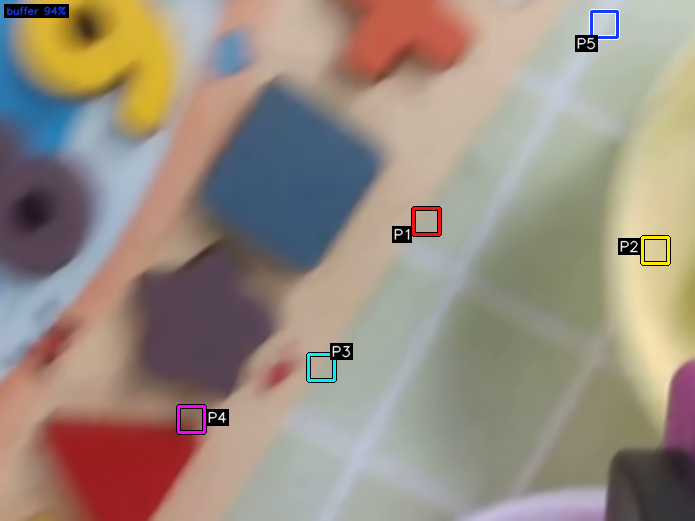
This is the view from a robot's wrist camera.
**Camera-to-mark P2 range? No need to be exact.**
26 centimeters

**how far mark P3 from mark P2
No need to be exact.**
8 centimeters

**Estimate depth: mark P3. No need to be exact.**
26 centimeters

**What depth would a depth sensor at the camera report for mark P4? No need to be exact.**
26 centimeters

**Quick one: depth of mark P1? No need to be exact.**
27 centimeters

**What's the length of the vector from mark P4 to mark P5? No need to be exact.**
13 centimeters

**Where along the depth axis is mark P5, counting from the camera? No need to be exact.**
26 centimeters

